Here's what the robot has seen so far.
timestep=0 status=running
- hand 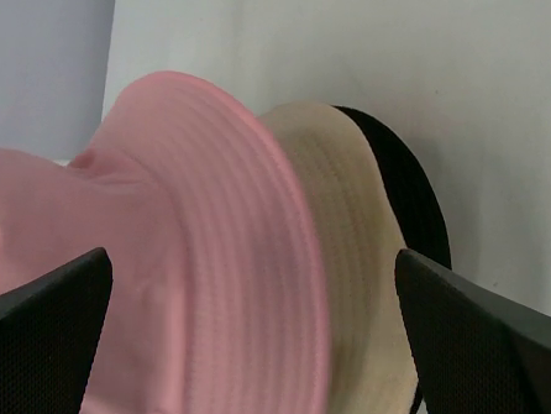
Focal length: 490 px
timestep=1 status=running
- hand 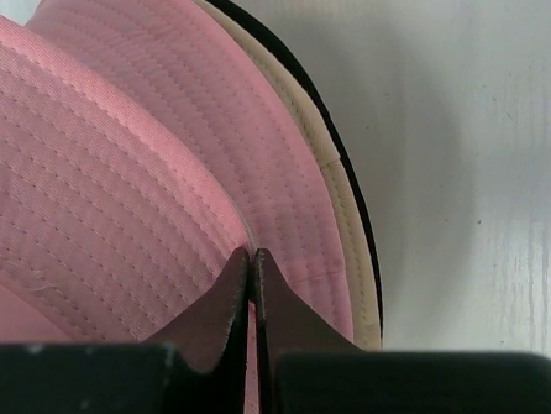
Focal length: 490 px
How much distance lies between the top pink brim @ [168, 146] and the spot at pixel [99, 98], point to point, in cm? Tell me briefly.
About 2.6 cm apart.
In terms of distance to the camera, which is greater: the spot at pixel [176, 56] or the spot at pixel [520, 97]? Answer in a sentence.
That's the spot at pixel [520, 97].
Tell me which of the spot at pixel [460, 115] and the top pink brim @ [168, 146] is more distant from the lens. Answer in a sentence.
The farther one is the spot at pixel [460, 115].
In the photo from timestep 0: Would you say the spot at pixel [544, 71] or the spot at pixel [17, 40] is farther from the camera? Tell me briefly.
Looks like the spot at pixel [17, 40].
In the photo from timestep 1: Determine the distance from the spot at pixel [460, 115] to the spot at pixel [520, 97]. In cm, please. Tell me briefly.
About 2.7 cm, straight-line.
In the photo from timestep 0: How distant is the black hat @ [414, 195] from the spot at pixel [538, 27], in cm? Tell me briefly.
Straight line: 14.7 cm.
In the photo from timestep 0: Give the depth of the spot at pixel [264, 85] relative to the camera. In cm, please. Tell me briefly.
About 52.8 cm.
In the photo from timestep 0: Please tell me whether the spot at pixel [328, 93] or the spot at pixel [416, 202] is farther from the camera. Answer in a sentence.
The spot at pixel [328, 93] is deeper.
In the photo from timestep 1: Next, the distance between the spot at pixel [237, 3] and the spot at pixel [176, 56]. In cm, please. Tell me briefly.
Straight line: 15.1 cm.
